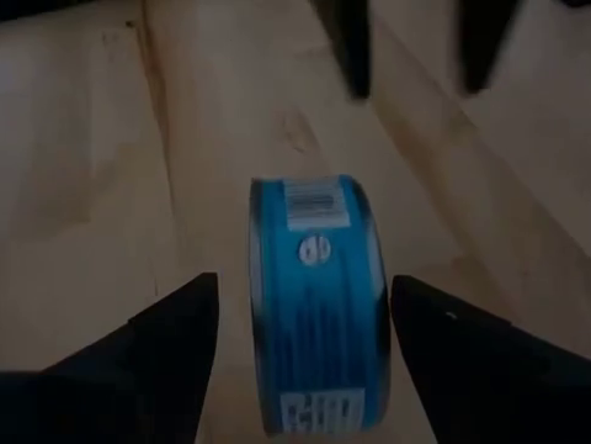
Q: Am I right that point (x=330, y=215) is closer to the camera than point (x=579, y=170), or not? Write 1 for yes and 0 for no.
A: 1
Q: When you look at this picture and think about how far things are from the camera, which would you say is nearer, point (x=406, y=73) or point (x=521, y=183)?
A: point (x=521, y=183)
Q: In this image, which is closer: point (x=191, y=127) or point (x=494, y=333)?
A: point (x=494, y=333)
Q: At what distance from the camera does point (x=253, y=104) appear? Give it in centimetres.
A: 26.3
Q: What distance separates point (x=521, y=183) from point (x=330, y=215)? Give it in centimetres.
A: 16.0
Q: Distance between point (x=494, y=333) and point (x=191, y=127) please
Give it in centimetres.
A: 22.3
